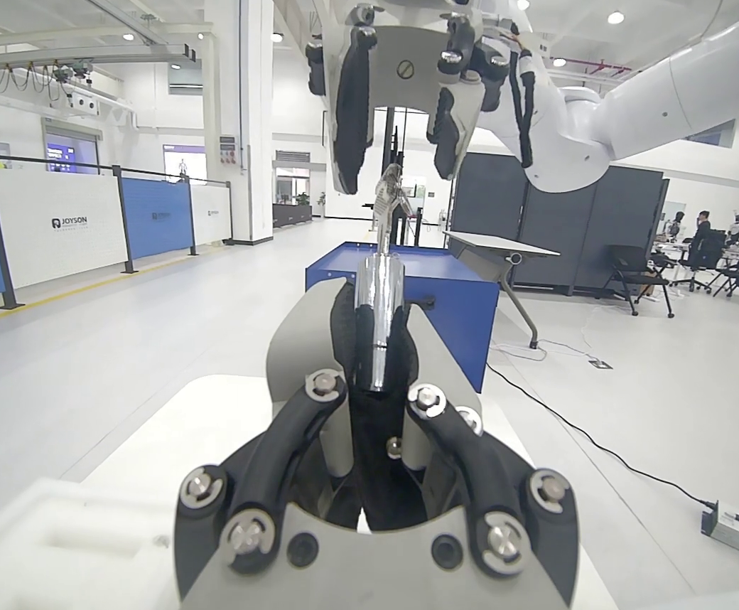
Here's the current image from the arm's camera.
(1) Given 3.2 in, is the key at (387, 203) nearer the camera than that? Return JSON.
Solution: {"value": false}
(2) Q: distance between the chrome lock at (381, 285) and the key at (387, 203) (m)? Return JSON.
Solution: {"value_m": 0.041}
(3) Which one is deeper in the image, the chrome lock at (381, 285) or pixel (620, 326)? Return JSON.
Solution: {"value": "pixel (620, 326)"}
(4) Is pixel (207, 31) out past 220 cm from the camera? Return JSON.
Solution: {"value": true}
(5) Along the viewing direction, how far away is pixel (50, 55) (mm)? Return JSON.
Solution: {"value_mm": 4617}
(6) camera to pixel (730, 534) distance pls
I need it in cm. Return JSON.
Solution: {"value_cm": 97.1}
